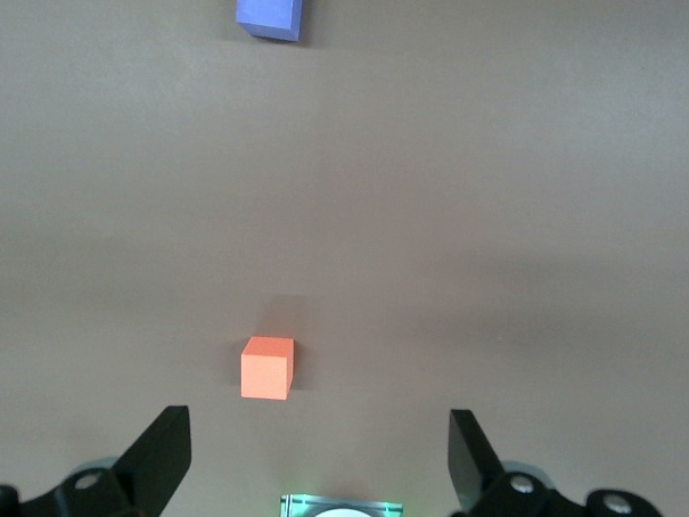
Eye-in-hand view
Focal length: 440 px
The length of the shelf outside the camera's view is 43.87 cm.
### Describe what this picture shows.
A gripper's two black fingers reach in from the bottom over a plain greyish surface, with an orange block near the middle and a blue block at the top edge.

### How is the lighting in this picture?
The lighting is soft and fairly even, with faint shadows on the surface.

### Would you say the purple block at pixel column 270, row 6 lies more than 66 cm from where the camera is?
No.

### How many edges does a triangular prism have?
Nine edges

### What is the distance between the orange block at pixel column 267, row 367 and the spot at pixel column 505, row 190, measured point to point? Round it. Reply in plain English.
Approximately 39 cm.

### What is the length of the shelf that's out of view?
43.87 cm

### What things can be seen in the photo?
Two blocks, black gripper fingers, a greenish shiny part, a plain surface

